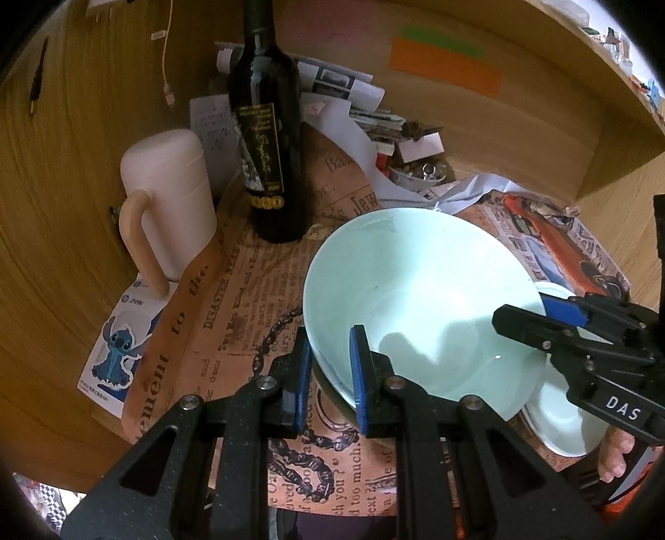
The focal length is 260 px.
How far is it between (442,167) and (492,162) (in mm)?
144

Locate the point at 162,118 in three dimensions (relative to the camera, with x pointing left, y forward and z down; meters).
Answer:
(0.177, 0.188, -0.156)

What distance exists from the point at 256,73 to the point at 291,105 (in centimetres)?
4.8

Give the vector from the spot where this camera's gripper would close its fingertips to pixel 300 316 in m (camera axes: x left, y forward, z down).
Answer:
(0.026, 0.077, 0.006)

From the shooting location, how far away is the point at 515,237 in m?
0.333

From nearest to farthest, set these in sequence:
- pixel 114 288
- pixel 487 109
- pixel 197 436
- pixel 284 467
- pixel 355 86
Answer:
1. pixel 197 436
2. pixel 284 467
3. pixel 114 288
4. pixel 355 86
5. pixel 487 109

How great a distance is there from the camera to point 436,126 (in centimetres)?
37.8

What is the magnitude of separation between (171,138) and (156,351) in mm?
170

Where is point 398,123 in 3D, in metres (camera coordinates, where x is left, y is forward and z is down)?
(-0.090, 0.297, -0.195)

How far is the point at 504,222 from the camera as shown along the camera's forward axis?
0.365 meters

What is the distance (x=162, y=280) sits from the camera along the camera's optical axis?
0.586 ft

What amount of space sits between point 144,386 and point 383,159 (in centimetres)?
37.6

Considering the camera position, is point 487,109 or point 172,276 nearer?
point 172,276

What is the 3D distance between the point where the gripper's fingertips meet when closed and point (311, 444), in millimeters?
78

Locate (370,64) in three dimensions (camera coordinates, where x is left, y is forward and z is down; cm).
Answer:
(-6.3, 31.8, -33.7)

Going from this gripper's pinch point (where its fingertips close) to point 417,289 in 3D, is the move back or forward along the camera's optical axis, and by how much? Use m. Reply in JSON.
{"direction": "forward", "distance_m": 0.034}

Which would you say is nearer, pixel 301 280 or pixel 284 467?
pixel 284 467

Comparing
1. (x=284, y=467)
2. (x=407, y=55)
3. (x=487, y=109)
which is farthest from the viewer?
(x=487, y=109)

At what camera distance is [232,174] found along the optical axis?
0.962 ft

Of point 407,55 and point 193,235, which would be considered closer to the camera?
point 193,235

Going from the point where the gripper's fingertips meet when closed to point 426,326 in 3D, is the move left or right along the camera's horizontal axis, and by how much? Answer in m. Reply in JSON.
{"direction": "right", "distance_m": 0.061}

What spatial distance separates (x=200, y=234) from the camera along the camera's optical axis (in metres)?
0.214

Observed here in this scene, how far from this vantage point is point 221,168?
28.3 cm

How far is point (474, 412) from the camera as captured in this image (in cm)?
5.5

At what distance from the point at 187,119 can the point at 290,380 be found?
0.298m

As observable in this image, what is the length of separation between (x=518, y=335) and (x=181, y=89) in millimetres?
367

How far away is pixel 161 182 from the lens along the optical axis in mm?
159
